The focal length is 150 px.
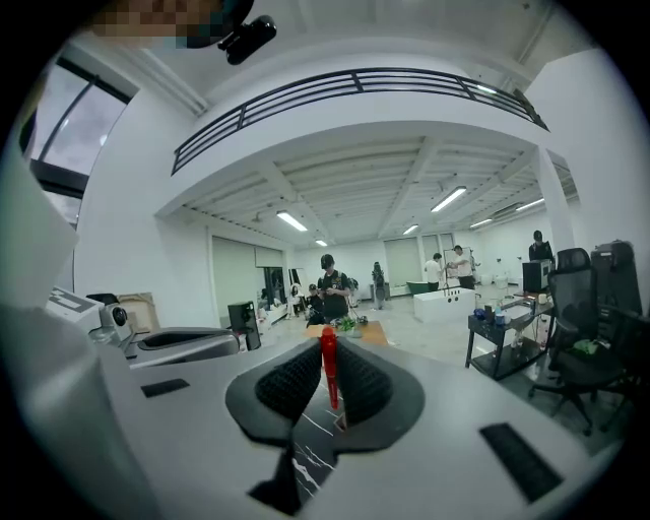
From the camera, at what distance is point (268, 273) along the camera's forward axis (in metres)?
4.67

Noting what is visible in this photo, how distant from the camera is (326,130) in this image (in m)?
1.08

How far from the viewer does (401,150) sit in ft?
5.26

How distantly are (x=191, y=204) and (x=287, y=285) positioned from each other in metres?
3.63

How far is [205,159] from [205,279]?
220.9cm

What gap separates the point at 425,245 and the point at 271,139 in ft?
17.32

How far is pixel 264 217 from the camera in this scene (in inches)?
131.28

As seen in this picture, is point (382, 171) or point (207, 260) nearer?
point (382, 171)

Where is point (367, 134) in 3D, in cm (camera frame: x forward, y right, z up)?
(112.5, 34.9, 113.4)

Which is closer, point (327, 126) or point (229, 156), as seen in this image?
point (327, 126)

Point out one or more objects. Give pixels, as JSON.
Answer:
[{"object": "red pen", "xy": [329, 368]}]

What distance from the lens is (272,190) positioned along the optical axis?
7.472 feet

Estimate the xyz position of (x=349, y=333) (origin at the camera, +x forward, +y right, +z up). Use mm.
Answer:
(1645, 247, -829)

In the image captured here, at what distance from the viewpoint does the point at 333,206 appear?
3256 millimetres

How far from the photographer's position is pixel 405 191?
2508 millimetres

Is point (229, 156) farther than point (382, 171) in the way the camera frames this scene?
No

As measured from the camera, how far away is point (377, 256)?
16.238ft

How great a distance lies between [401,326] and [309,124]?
398.6 cm
